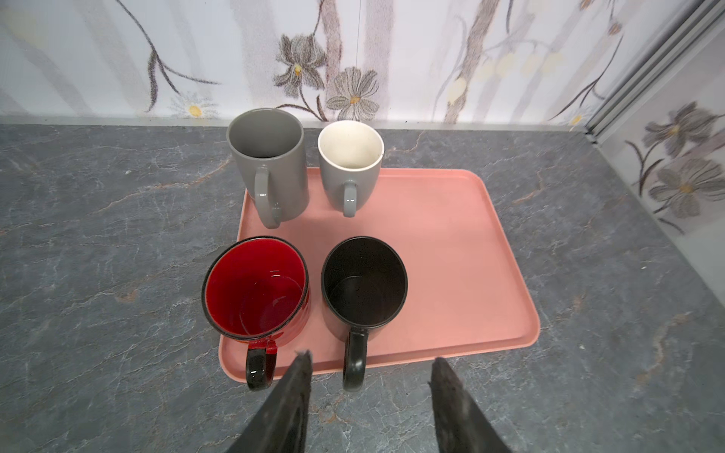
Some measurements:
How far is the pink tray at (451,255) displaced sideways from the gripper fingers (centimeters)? It's 12.0 centimeters to the right.
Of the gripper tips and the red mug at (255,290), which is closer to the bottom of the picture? The gripper tips are closer to the bottom edge than the red mug at (255,290).
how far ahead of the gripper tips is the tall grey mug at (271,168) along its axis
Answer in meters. Approximately 0.204 meters.
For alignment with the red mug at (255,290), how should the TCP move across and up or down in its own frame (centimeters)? The gripper should go 13.1 centimeters to the left and 10.9 centimeters down.
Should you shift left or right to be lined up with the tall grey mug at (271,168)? Pretty sure it's left.
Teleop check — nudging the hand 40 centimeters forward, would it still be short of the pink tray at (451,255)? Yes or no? no
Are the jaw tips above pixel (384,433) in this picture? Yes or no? Yes.
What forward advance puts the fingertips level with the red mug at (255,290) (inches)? The red mug at (255,290): 6.7 inches.
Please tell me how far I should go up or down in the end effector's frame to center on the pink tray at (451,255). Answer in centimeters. Move the gripper 11.4 centimeters down.
